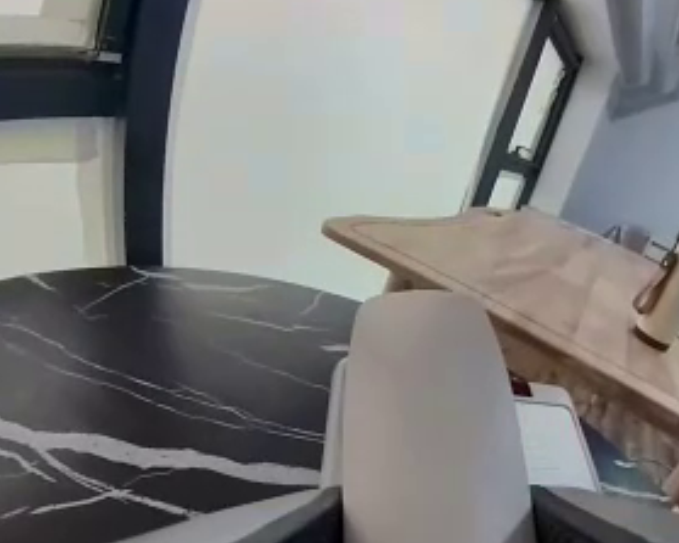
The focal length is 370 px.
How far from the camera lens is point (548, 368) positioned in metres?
0.369

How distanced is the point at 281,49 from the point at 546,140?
221.7 cm

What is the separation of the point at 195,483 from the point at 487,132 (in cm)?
192.3

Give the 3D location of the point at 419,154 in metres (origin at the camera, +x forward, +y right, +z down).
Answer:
(1.401, 0.300, -0.465)

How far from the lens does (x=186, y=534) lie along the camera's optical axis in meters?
0.078

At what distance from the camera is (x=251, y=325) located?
0.347 meters

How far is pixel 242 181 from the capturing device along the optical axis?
0.911 meters

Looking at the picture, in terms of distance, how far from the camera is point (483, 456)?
9.2 centimetres

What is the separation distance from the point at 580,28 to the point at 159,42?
218.4cm

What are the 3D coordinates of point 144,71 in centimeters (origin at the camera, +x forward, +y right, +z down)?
(55.5, -32.1, -31.6)

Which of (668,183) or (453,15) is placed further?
(668,183)

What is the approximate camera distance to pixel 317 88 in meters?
0.941

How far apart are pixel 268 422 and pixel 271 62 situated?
2.697 ft

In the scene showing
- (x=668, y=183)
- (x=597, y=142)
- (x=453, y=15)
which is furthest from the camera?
(x=597, y=142)

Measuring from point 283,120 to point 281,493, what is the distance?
0.881 metres

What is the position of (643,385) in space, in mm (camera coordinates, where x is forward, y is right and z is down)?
(313, 343, 129)

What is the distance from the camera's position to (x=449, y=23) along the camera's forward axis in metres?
1.154

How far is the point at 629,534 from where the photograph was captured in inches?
2.03

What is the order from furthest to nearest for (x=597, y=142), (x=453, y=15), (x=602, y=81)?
(x=597, y=142)
(x=602, y=81)
(x=453, y=15)

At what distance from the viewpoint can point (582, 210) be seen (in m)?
2.816

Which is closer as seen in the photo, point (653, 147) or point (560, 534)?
point (560, 534)

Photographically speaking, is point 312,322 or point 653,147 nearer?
point 312,322

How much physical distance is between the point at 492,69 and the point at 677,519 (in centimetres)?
185.1
